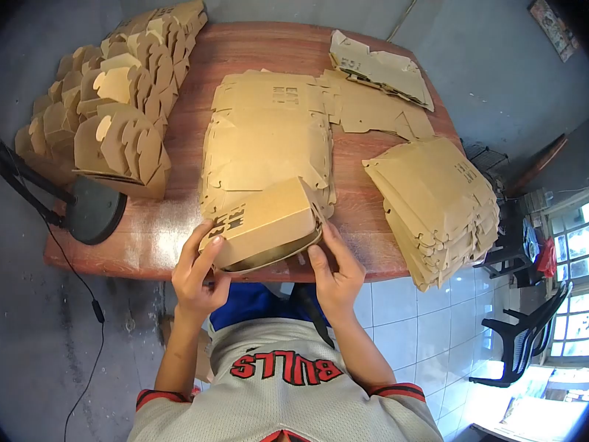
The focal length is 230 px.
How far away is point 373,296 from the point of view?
1.068m

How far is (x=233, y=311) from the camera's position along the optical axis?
19.60 inches

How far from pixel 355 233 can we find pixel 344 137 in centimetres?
19.6

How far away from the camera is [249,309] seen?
508mm

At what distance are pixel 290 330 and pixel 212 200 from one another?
30.8cm

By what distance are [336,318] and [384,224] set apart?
0.641 feet

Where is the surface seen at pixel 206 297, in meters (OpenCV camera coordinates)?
(-0.113, 0.098, 0.264)

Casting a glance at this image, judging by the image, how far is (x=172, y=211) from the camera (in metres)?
0.350

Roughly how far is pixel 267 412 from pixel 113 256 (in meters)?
0.355

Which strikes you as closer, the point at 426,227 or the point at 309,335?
the point at 426,227

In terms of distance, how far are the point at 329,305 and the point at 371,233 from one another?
16.2cm

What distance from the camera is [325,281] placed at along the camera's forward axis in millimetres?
274

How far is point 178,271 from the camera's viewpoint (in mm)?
253

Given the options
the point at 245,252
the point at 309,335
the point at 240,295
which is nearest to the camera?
the point at 245,252

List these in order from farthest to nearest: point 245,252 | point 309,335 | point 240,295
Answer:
point 240,295, point 309,335, point 245,252

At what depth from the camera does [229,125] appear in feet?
1.180

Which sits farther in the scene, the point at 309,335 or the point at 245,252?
the point at 309,335

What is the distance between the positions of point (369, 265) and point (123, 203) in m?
0.457

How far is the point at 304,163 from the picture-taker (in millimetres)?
355

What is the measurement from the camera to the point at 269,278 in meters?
0.351

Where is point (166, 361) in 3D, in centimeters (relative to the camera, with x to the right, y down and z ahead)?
(-20.9, 23.0, 27.4)

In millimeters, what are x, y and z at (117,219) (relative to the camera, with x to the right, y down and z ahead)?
(-319, -6, 317)
